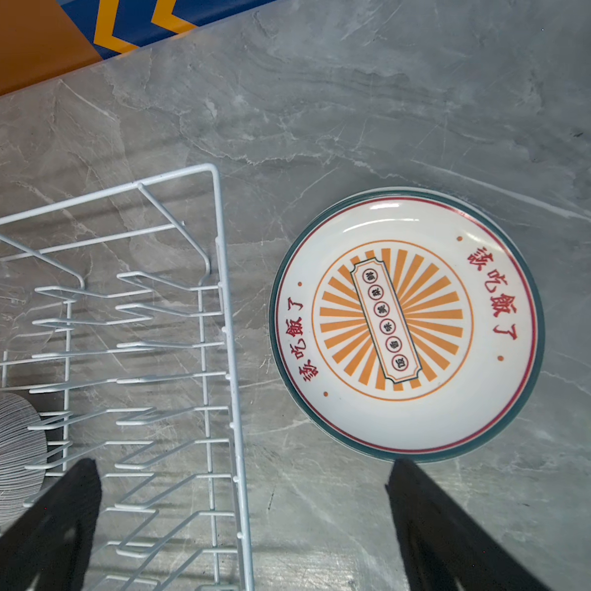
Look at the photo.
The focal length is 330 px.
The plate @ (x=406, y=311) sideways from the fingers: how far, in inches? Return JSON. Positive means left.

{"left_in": -4.8}

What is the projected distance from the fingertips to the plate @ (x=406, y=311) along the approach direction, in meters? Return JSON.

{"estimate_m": 0.152}

